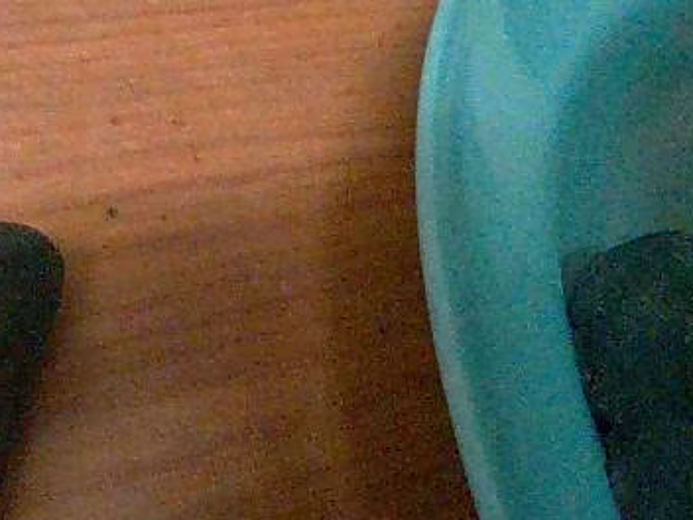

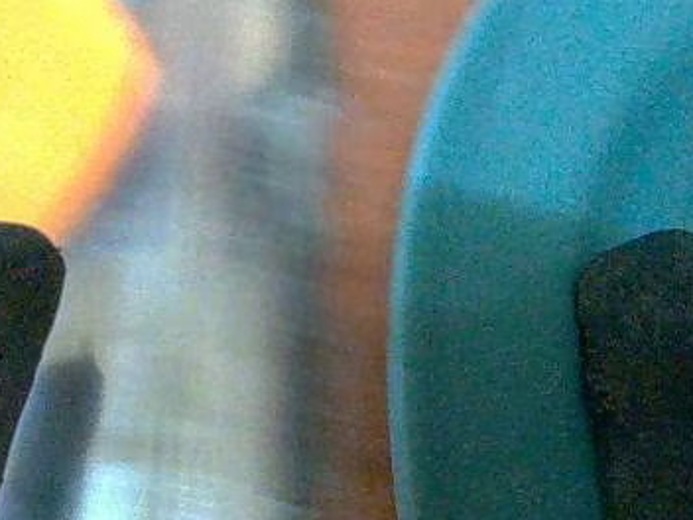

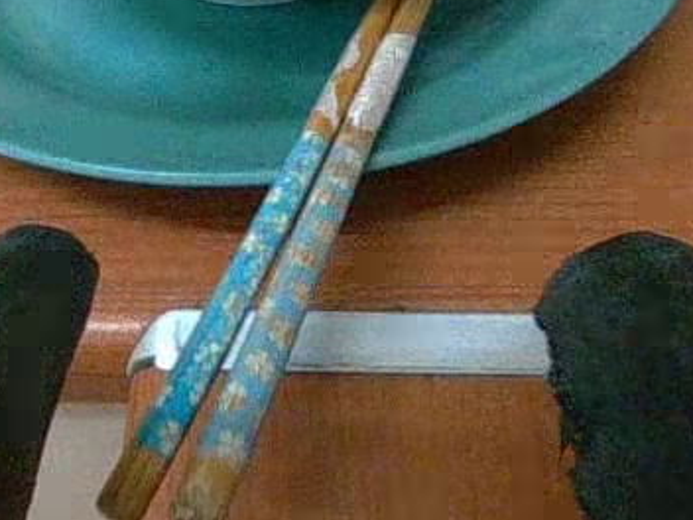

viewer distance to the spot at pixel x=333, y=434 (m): 0.16
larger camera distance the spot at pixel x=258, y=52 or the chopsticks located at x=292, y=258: spot at pixel x=258, y=52
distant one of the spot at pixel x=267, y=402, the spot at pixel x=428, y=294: spot at pixel x=428, y=294
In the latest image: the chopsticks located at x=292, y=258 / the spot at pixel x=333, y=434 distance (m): 0.04
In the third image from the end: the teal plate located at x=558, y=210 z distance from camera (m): 0.11
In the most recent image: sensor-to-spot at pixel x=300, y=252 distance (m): 0.13
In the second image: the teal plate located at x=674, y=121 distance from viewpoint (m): 0.12
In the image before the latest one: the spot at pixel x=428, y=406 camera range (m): 0.09
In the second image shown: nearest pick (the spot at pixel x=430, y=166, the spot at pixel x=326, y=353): spot at pixel x=430, y=166
